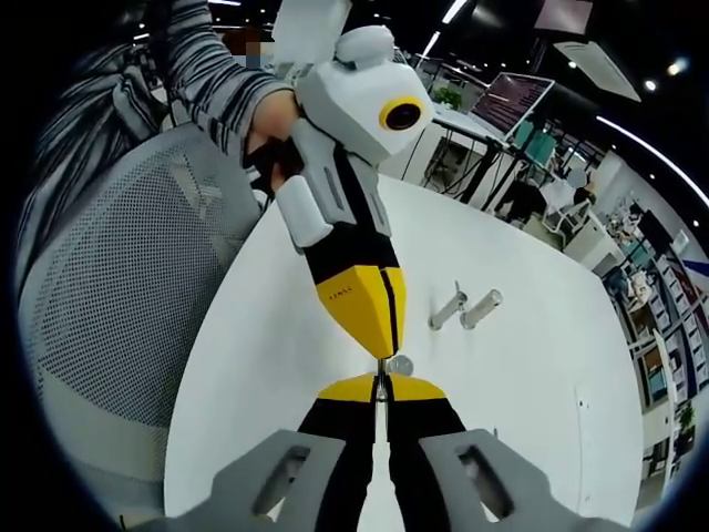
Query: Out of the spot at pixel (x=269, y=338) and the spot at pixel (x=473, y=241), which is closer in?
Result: The spot at pixel (x=269, y=338)
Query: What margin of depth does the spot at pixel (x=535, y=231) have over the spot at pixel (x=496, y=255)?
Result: 2049 mm
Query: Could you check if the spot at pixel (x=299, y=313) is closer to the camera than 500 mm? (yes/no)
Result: Yes
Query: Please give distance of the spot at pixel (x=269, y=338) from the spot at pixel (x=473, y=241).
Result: 394 mm
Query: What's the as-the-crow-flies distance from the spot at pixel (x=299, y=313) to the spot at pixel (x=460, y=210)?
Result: 421 mm
